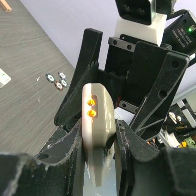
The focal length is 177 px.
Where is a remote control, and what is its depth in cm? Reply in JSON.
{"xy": [97, 118], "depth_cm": 10.9}
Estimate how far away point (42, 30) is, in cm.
78.7
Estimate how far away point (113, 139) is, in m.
0.117
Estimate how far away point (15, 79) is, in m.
0.490
